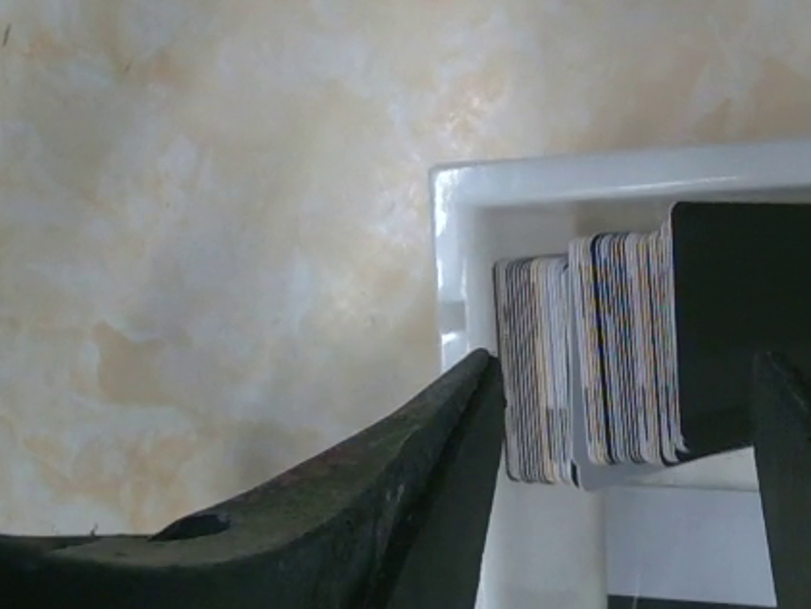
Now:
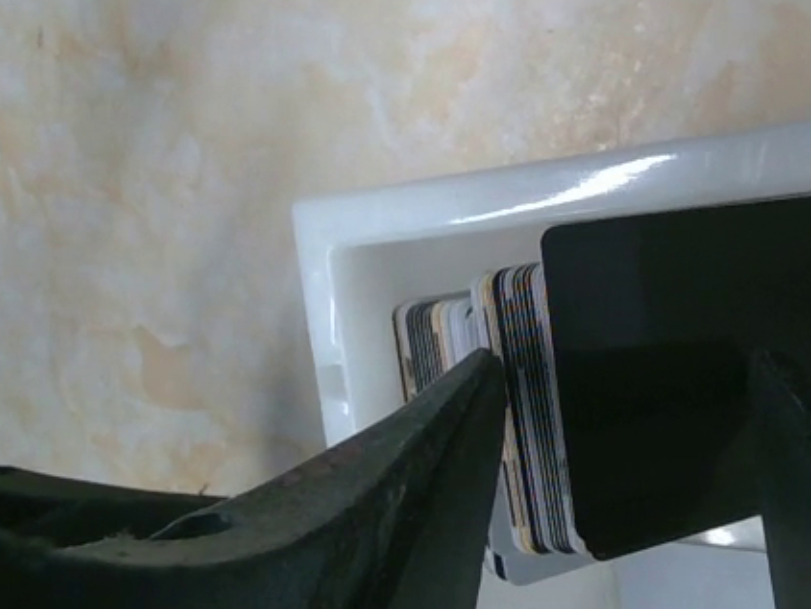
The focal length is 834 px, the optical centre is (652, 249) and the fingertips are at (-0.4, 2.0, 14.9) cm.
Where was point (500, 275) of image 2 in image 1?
[597, 239]
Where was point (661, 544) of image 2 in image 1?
[715, 455]
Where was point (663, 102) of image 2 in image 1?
[670, 128]
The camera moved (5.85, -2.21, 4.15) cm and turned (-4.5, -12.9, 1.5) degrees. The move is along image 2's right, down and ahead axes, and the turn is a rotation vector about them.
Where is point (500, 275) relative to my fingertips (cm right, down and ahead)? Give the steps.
Match in image 1: (597, 239)
Lens distortion: small
Corrected for the turn = (597, 239) rotated by (4.5, 12.9, -1.5) degrees = (785, 172)
Parallax in x = 785 − 500 = 285 px
Pixels from centre = 785 − 652 = 133 px
Depth = (focal length × move right − pixels from centre × move ahead) ÷ parallax = (834 × 5.85 − 133 × 4.15) ÷ 285 = (4878.9 − 551.95) ÷ 285 = 4326.95 ÷ 285 = 15.2 cm
Right of the camera = (x − centre x) × depth ÷ focal length = (500 − 652) × 15.2 ÷ 834 = -2.8 cm
Down from the camera = (y − centre y) × depth ÷ focal length = (275 − 249) × 15.2 ÷ 834 = 0.5 cm
From the fingertips = (right, down, depth) − fingertips = (-2.8, 0.5, 15.2) − (-0.4, 2.0, 14.9) = (-2.4, -1.5, 0.3) cm
Is that point where the fingertips would close? maybe
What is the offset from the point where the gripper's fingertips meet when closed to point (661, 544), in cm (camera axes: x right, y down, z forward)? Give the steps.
Match in image 1: (715, 455)
Lens distortion: small
Corrected for the turn = (715, 455) rotated by (4.5, 12.9, -1.5) degrees = (913, 390)
Parallax in x = 913 − 661 = 252 px
Pixels from centre = 913 − 652 = 261 px
Depth = (focal length × move right − pixels from centre × move ahead) ÷ parallax = (834 × 5.85 − 261 × 4.15) ÷ 252 = (4878.9 − 1083.15) ÷ 252 = 3795.75 ÷ 252 = 15.1 cm
Right of the camera = (x − centre x) × depth ÷ focal length = (661 − 652) × 15.1 ÷ 834 = 0.2 cm
Down from the camera = (y − centre y) × depth ÷ focal length = (544 − 249) × 15.1 ÷ 834 = 5.3 cm
From the fingertips = (right, down, depth) − fingertips = (0.2, 5.3, 15.1) − (-0.4, 2.0, 14.9) = (0.6, 3.3, 0.2) cm
Is that point where the fingertips would close? no
